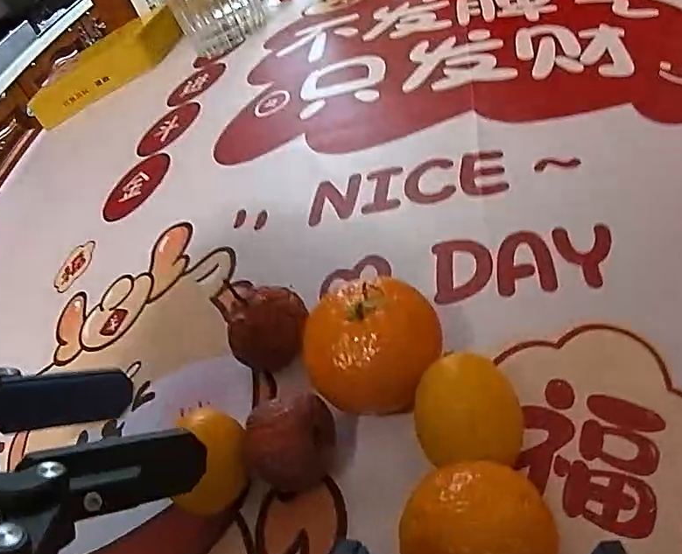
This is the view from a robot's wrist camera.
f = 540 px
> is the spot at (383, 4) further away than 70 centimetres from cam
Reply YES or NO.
NO
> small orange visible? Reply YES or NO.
YES
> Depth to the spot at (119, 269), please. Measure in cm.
29.9
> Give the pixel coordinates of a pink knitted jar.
no pink knitted jar visible
